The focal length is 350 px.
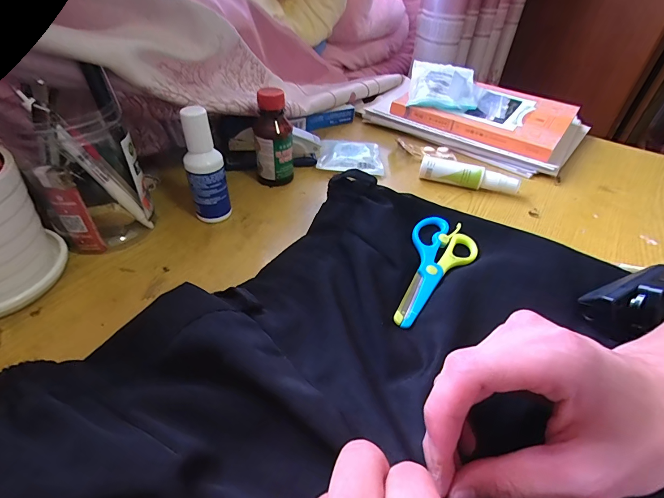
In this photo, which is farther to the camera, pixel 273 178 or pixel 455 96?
pixel 455 96

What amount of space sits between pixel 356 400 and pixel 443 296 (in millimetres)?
123

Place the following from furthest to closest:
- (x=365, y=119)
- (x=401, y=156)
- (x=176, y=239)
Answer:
(x=365, y=119), (x=401, y=156), (x=176, y=239)

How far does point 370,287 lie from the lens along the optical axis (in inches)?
10.65

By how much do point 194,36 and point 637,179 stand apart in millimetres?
562

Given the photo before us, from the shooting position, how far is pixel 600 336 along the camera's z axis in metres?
0.273

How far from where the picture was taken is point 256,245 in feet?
1.097

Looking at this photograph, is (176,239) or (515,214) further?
(515,214)

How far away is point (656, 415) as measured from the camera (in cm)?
15.2

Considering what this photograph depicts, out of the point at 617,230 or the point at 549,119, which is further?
the point at 549,119

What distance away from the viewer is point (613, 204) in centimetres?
42.1

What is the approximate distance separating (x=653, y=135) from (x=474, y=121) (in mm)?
924

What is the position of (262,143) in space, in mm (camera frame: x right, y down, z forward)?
(-74, -113, 381)

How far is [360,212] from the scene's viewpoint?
1.041 ft

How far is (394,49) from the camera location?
88.1 centimetres

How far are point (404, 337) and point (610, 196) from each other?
0.368m

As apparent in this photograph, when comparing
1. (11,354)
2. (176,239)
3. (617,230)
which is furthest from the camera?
(617,230)

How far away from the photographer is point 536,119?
512 millimetres

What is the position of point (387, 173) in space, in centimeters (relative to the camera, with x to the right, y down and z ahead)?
(6.9, -9.4, 44.0)

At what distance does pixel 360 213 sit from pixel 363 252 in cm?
4.3

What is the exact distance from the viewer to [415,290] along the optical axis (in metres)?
0.289

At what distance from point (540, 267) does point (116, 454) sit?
332mm

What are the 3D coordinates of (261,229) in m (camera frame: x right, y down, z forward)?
(-0.070, -0.019, 0.352)
